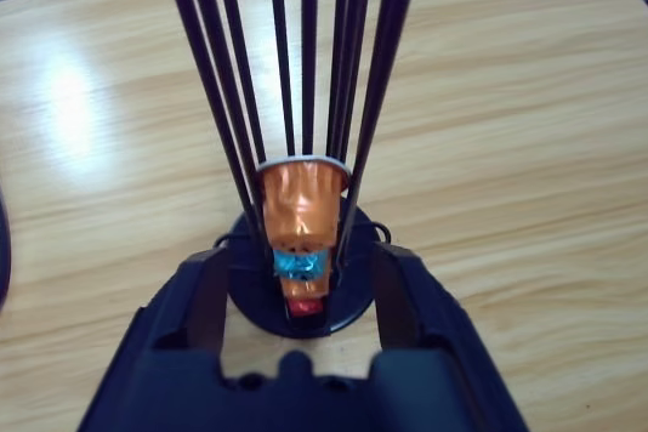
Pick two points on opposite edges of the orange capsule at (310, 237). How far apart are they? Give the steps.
Physical span ≈ 2.3 cm
Edge pixels: (267, 237), (336, 237)
Span in pixels = 336 - 267 = 69 px
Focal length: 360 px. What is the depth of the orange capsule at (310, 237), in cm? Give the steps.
Distance from the camera = focal length × physical span / span in pixels = 360 × 2.3 / 69 = 12.0 cm
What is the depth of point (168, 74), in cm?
31.5
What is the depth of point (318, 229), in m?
0.117
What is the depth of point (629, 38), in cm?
32.3
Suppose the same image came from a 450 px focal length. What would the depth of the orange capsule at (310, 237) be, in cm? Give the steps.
Distance from the camera = focal length × physical span / span in pixels = 450 × 2.3 / 69 = 15.0 cm
